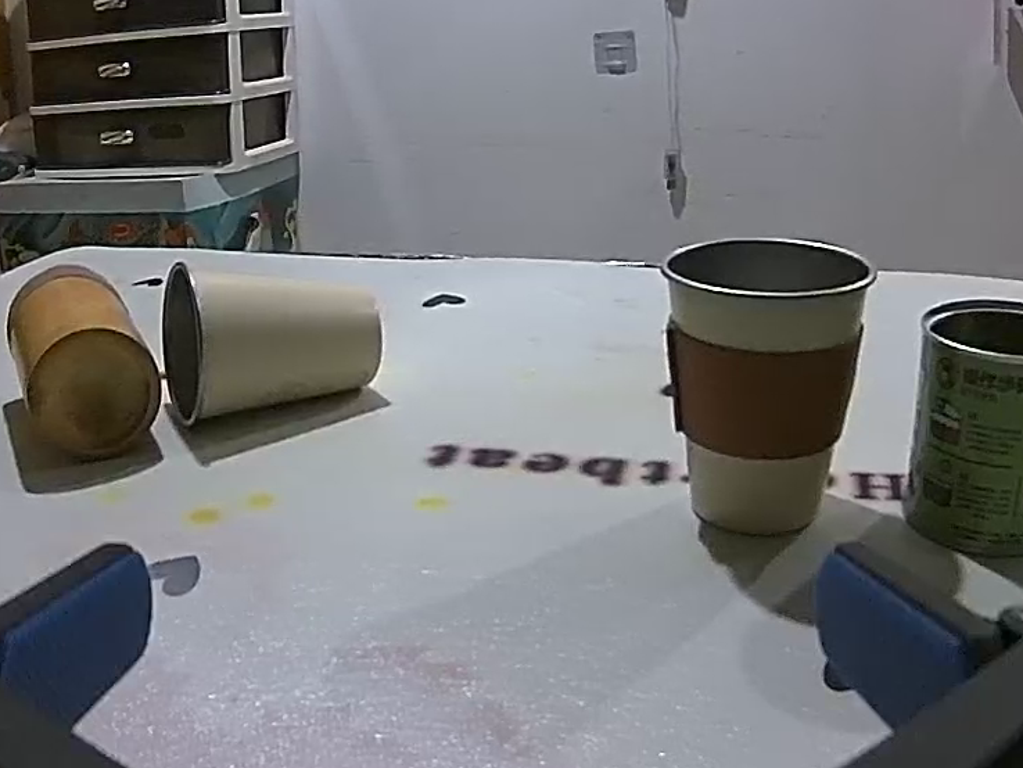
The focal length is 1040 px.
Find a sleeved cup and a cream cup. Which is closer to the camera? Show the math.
Sleeved cup: at (764, 404), depth ≈ 36.7 cm
Cream cup: at (269, 356), depth ≈ 50.2 cm
Comparison: 36.7 < 50.2
Answer: sleeved cup
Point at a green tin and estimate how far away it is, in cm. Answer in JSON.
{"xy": [1004, 447], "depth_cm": 34.4}
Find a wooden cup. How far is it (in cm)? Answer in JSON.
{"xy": [82, 376], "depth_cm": 46.0}
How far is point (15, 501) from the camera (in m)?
0.434
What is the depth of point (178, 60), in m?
1.258
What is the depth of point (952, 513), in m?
0.363
